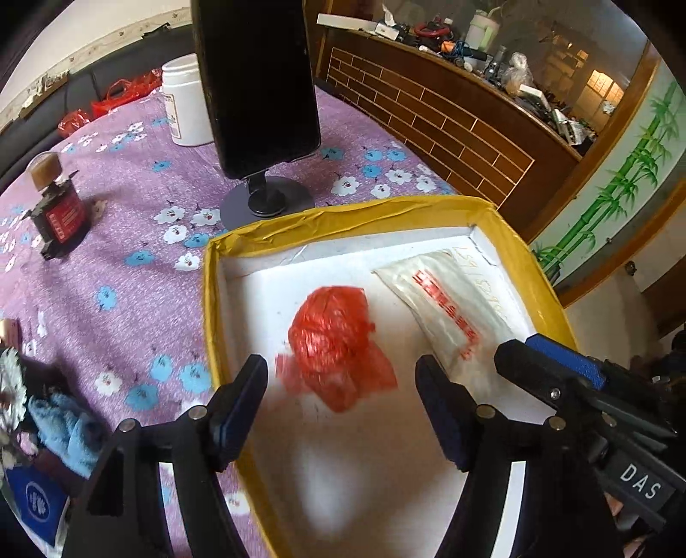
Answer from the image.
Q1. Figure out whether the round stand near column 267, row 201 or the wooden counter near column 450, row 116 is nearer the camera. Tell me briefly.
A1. Should be the round stand.

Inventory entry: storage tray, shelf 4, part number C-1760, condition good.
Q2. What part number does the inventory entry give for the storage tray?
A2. The part number is C-1760.

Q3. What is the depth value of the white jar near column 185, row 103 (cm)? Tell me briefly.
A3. It's roughly 19.0 cm from the lens.

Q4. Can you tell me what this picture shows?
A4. A black two-fingered gripper reaches over an open white box with yellow edges that holds two plastic packages, on a table covered with a flowered cloth.

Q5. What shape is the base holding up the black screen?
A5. Round and flat

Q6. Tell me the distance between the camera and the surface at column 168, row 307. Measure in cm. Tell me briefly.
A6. 15.5 cm.

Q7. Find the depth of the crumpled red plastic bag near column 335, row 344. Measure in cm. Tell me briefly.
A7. Roughly 13.2 cm.

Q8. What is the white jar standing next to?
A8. It is next to the black screen on a stand.

